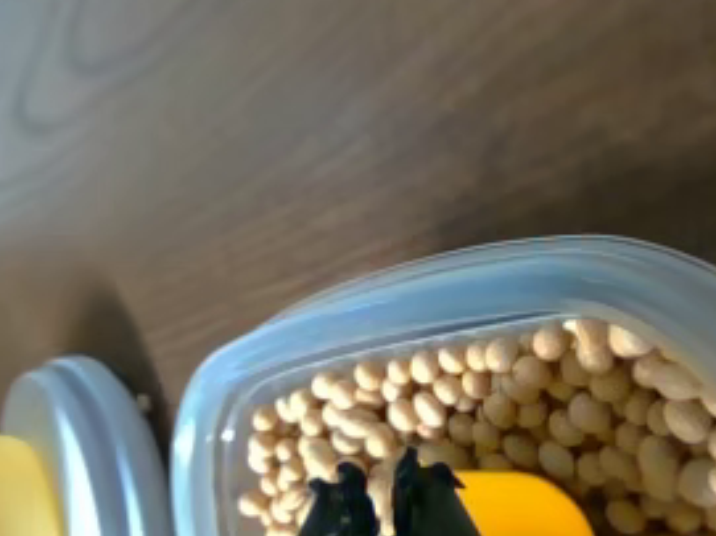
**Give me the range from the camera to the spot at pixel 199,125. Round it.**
34 centimeters

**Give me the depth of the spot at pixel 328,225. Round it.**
28 centimeters

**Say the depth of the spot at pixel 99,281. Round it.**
43 centimeters

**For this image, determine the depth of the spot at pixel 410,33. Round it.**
24 centimeters

